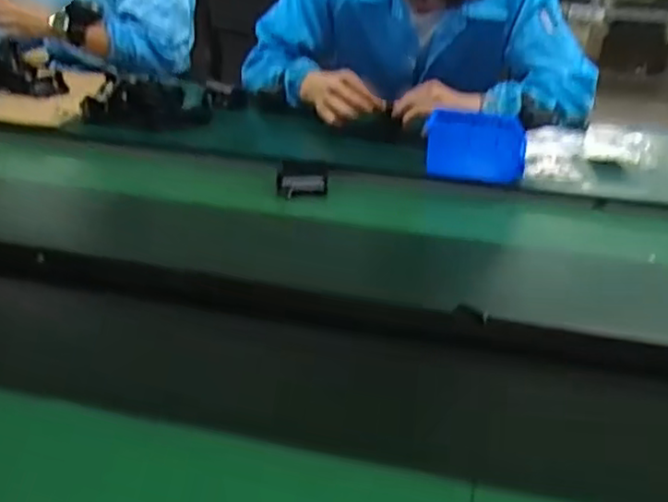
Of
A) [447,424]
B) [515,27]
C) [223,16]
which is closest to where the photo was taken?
[447,424]

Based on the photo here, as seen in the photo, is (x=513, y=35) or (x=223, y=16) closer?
(x=513, y=35)

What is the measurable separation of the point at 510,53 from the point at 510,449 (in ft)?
2.225

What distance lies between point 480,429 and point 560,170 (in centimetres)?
38.7

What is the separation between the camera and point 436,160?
0.896 m

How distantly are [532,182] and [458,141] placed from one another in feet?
0.417

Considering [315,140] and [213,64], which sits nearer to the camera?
[315,140]

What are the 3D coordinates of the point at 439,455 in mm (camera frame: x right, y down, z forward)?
(123, 238, 787)

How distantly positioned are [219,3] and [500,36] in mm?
1603

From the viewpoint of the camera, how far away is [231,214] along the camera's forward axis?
2.690 feet

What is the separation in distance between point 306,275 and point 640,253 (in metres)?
0.399

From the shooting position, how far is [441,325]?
81.5 centimetres

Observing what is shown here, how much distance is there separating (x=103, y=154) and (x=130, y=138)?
0.048 meters

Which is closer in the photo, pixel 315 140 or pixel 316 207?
pixel 316 207

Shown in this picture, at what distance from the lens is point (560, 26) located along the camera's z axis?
3.701ft

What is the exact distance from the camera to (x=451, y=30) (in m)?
1.141

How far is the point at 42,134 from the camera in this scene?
1.072 metres

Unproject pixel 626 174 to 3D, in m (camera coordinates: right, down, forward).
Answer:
(0.436, -0.113, 1.004)

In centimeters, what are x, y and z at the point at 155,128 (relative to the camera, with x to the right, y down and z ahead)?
(-28.1, -19.2, 106.2)

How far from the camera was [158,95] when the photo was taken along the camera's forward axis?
3.454 ft

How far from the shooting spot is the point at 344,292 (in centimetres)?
80.6

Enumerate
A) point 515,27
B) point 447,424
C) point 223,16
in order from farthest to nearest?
point 223,16 > point 515,27 > point 447,424

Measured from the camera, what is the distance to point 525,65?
1.135 meters
